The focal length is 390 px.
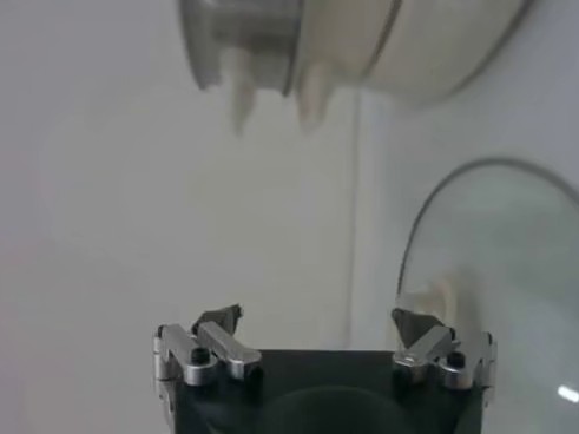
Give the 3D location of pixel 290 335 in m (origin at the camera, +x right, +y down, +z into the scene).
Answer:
(0.002, 0.193, 0.630)

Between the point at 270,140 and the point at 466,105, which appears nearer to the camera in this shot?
the point at 466,105

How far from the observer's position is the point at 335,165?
0.624 meters

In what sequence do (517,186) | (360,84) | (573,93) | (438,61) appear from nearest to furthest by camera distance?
(573,93) → (517,186) → (438,61) → (360,84)

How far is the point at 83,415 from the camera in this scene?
2.027 feet

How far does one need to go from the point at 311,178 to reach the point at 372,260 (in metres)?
0.171

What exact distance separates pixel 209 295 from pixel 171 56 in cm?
37.7

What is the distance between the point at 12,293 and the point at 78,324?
11.1cm

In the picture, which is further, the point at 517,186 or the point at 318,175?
the point at 318,175

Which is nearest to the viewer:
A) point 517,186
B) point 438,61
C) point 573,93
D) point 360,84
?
point 573,93

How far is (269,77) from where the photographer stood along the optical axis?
291 mm

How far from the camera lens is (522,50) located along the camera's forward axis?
252mm

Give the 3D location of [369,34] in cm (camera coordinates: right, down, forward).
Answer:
(5.4, -12.2, 25.8)

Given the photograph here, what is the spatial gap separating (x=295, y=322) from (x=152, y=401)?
0.260m

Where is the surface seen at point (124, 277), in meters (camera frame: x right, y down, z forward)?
(-0.258, 0.095, 0.614)

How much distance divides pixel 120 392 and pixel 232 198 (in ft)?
1.164

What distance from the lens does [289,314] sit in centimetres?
62.9

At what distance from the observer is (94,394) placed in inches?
24.32

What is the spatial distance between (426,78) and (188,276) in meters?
0.464

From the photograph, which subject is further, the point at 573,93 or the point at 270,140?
the point at 270,140

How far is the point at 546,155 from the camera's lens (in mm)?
233

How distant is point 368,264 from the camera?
545 mm

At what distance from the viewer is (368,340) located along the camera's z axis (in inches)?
21.20
